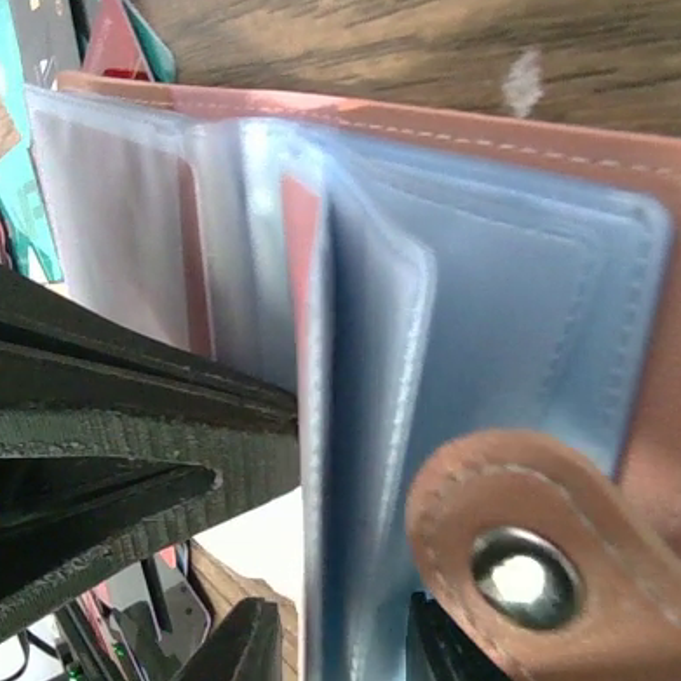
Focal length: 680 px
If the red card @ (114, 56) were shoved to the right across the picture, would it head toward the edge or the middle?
the middle

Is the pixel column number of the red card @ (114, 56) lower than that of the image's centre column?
yes

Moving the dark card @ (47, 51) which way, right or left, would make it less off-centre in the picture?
right

